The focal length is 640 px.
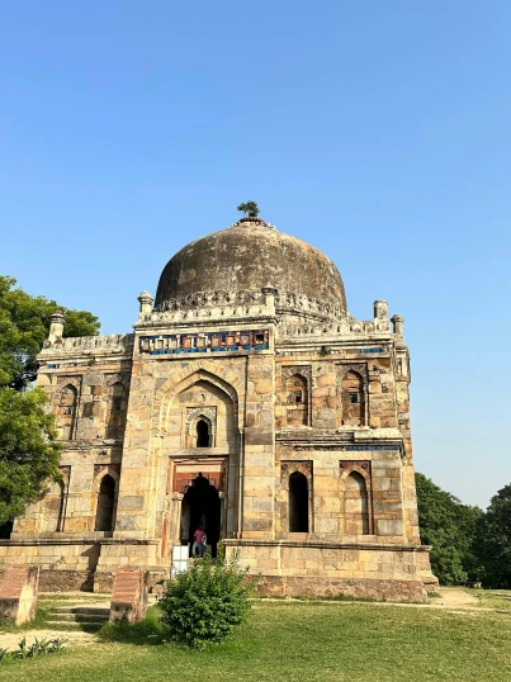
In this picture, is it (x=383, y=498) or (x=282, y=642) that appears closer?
(x=282, y=642)

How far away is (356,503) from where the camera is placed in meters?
17.6

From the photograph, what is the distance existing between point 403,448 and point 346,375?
11.5 feet

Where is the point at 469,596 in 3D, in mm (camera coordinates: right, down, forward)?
(6271, 7475, 18739)

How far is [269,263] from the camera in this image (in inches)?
932

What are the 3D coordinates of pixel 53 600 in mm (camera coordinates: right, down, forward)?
(-4664, 6004, 14978)

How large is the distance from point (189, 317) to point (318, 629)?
11111mm

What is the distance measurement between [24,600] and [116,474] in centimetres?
714

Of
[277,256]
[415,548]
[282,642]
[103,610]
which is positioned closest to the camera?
[282,642]

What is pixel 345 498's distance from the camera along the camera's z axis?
58.3ft

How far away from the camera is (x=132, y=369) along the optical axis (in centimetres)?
1987

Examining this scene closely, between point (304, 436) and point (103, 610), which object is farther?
point (304, 436)

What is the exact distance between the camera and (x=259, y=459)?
58.7 ft

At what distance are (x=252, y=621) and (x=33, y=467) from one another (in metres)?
9.22

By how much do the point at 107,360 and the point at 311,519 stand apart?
8.17 m

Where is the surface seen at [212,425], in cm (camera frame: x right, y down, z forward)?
(-128, 252, 1915)

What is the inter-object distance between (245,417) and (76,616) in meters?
7.50

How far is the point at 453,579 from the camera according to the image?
3354cm

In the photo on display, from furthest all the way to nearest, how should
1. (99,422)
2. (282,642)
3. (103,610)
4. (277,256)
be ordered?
(277,256) > (99,422) > (103,610) > (282,642)

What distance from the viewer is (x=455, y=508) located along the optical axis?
148ft

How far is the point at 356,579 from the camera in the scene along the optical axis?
53.5 ft

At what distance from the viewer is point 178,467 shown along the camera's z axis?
19054mm

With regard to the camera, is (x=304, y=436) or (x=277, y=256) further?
(x=277, y=256)
